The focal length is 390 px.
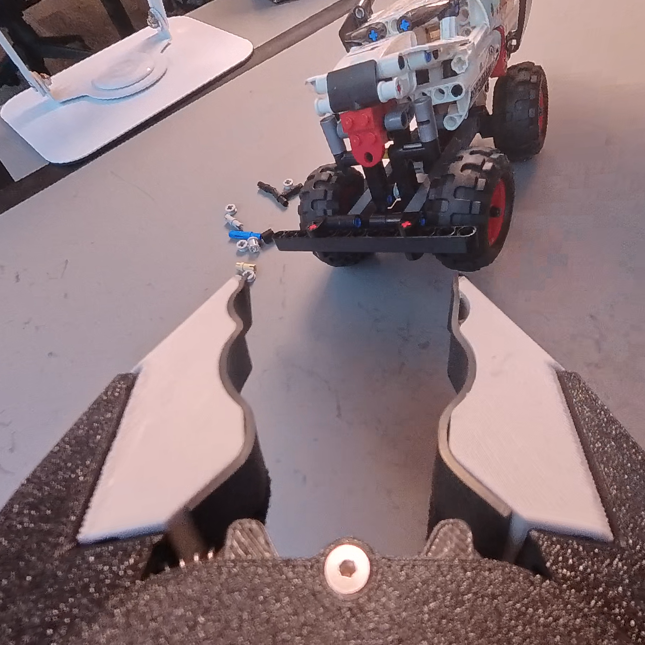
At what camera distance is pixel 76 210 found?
0.321 meters

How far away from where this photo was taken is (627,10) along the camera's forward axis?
32.3 centimetres

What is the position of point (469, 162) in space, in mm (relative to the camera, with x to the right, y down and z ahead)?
(64, -68, 161)

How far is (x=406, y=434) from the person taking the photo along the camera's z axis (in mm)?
183

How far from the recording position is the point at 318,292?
0.236m

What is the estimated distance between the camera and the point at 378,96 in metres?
0.154

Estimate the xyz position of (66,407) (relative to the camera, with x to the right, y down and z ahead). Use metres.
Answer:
(-0.137, 0.046, 0.230)

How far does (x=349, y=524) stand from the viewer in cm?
16.9

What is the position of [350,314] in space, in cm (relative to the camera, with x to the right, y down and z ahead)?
(1.8, -0.5, 22.3)

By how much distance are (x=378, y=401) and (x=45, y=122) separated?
1.364ft

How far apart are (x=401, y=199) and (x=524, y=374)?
119mm

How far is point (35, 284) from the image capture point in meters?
0.288

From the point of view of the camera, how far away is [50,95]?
401 mm

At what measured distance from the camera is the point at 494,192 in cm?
16.5

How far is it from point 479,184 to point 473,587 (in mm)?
146
